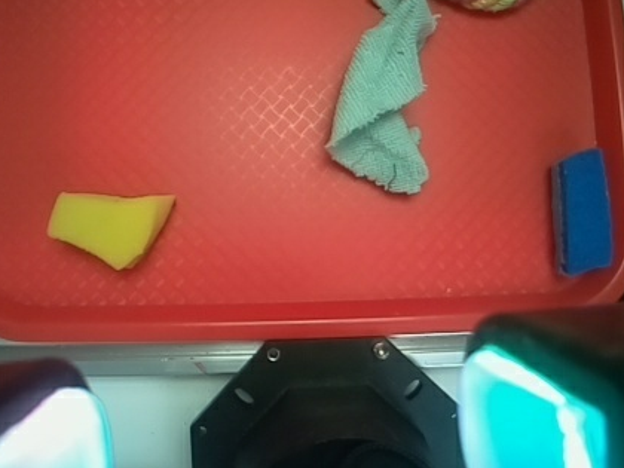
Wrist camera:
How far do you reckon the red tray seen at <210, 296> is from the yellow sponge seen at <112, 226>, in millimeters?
about 65 millimeters
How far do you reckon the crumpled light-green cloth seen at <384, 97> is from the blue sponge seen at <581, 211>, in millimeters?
about 130 millimeters
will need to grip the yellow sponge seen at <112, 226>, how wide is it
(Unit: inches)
about 1.5 inches
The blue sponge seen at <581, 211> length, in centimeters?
about 6.7 centimeters
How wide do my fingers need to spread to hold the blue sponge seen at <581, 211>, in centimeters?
about 3.2 centimeters
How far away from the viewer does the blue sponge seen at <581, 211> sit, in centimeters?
about 26.4 centimeters
